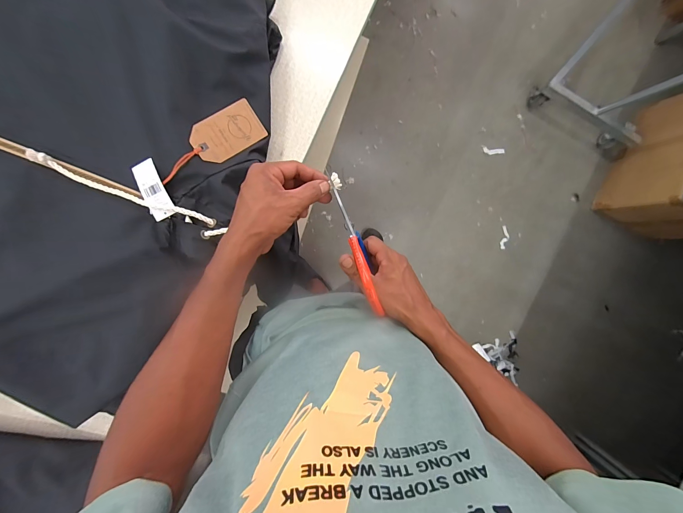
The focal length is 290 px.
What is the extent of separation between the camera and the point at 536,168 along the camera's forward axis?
133.2 centimetres

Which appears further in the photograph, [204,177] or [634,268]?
[634,268]

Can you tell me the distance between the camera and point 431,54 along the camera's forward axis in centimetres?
122.4

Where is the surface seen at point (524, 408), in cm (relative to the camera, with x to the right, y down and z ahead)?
(19.4, 16.1, 30.4)

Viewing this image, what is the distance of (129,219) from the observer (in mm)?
392

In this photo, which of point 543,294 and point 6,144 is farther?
point 543,294

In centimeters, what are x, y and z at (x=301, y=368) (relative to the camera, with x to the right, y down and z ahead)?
(-3.6, 10.0, 25.7)

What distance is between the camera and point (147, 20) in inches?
14.26

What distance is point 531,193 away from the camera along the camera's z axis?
52.64 inches

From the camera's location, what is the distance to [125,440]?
0.786 feet

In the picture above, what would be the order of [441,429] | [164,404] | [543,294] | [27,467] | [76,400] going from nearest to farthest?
1. [441,429]
2. [164,404]
3. [76,400]
4. [27,467]
5. [543,294]

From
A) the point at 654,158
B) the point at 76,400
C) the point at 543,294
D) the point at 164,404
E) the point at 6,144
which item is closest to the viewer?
the point at 164,404

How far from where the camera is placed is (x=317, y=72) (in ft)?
1.53

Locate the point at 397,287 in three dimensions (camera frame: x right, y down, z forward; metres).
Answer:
(0.068, 0.038, 0.352)

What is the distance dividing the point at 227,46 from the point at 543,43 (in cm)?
152.3

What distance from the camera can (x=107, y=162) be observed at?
389 mm

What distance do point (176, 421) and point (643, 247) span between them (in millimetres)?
2000

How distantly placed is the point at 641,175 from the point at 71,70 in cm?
174.7

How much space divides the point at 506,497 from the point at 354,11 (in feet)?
2.00

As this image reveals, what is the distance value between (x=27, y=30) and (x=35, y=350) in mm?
407

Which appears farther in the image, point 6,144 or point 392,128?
point 392,128

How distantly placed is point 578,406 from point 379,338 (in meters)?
2.10

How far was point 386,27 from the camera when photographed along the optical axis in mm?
1195
